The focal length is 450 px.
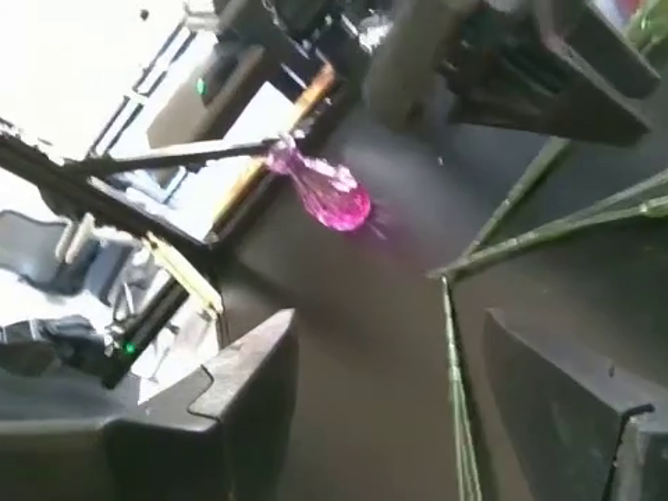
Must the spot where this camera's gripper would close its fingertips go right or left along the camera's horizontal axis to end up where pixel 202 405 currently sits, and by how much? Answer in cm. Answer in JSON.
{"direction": "left", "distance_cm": 3.4}

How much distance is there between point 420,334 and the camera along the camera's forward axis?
34.3 cm

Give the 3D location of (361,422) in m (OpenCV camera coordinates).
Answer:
(0.021, 0.132, 0.344)

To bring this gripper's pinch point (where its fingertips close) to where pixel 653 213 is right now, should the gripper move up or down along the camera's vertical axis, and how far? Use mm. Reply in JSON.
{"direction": "up", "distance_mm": 41}

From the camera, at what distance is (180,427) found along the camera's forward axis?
0.051 metres

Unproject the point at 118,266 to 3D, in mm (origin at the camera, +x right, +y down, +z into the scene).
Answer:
(-1139, 85, 2447)

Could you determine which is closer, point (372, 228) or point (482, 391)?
point (482, 391)

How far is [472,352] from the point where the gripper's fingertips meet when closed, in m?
0.215

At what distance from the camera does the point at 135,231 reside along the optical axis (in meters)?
0.633

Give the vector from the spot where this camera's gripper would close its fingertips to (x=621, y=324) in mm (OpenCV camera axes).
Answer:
(144, 23, 133)

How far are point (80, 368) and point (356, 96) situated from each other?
1.937ft

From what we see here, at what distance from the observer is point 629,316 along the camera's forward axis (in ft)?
0.790

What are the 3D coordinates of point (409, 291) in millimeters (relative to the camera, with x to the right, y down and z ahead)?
(64, 34, 374)

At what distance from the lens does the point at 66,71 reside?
2.723 meters

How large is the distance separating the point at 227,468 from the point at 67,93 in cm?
330.0

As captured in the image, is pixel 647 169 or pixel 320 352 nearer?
pixel 647 169

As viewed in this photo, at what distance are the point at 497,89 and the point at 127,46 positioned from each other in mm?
3124

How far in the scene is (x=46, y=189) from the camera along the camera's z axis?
0.571 meters

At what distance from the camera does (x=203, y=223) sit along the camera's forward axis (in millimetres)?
745

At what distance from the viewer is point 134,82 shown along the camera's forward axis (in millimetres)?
2887

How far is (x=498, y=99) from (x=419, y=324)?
0.201 m

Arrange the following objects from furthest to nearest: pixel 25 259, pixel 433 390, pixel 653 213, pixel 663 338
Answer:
pixel 25 259
pixel 433 390
pixel 653 213
pixel 663 338

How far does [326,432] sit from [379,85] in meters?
0.290

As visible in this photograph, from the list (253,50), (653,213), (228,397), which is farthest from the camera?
(253,50)

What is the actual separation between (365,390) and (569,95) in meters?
0.259

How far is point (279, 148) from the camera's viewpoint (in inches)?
17.28

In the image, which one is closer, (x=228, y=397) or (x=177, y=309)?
(x=228, y=397)
